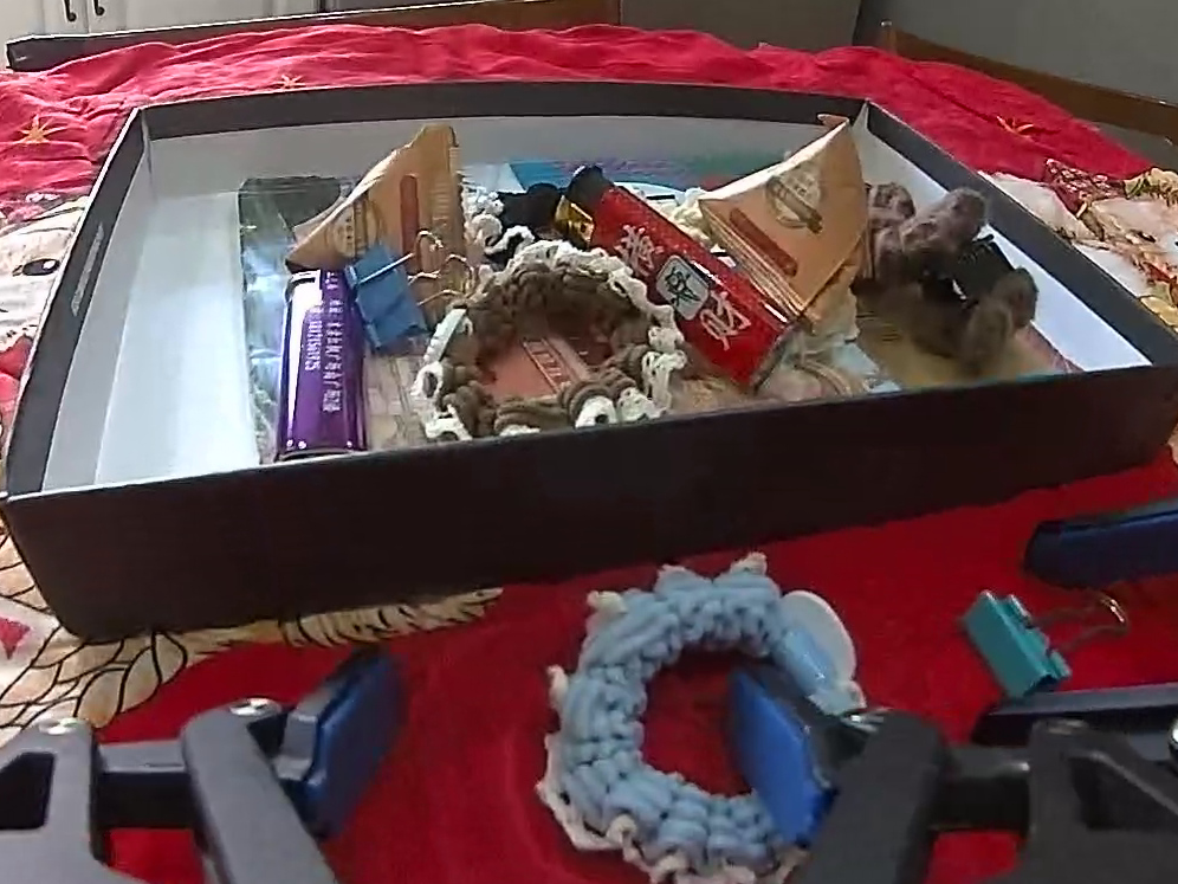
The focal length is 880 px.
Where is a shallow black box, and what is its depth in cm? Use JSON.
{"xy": [143, 514], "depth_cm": 14.4}
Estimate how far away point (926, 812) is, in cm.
8.0
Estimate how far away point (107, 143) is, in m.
0.345
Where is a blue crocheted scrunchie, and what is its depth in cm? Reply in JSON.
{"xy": [701, 840], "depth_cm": 13.5}
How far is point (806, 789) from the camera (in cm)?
10.9
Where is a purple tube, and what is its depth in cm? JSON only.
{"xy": [321, 392], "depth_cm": 19.7}
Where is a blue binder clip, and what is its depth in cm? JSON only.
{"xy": [1017, 647], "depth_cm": 17.4}
